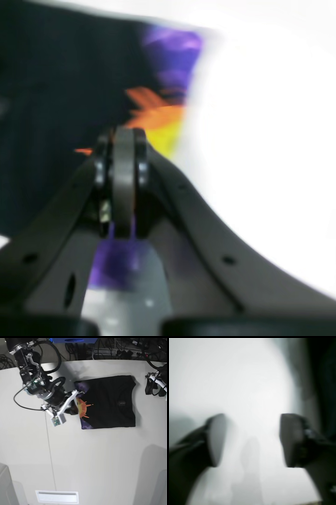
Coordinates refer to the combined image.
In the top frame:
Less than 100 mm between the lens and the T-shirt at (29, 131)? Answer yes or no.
no
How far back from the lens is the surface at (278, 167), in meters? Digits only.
0.200
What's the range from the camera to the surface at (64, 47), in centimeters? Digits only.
23.9
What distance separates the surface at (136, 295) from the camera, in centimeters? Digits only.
20.7
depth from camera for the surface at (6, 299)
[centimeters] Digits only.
4.3
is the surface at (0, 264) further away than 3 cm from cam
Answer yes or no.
yes
